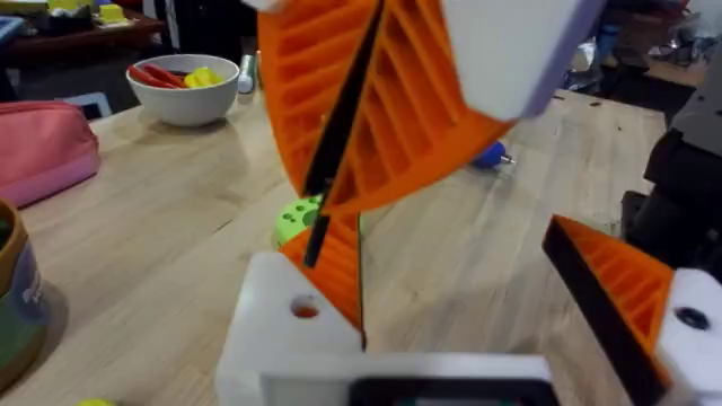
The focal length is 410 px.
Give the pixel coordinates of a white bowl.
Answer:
[193,88]

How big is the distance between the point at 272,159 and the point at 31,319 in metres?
0.324

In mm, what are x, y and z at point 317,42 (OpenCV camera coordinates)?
(-13, -55, 138)

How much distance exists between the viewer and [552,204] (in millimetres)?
516

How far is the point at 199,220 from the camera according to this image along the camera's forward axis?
0.439 metres

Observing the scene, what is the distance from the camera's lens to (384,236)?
0.442 m

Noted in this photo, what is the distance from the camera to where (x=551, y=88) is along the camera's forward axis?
0.335ft

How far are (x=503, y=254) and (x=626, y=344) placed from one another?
298 millimetres

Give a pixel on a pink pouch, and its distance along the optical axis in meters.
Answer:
(40, 148), 0.437 meters

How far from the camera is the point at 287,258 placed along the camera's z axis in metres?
0.130

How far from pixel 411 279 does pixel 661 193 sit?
0.265 meters

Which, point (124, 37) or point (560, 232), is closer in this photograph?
point (560, 232)

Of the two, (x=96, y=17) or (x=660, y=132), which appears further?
(x=96, y=17)

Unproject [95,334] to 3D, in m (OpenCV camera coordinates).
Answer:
(-0.204, 0.099, 0.320)

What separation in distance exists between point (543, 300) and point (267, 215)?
293 millimetres

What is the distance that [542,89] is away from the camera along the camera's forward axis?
3.88 inches

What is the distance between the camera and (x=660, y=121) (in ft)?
2.560

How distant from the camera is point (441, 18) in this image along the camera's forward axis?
4.29 inches

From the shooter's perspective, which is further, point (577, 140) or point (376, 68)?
point (577, 140)
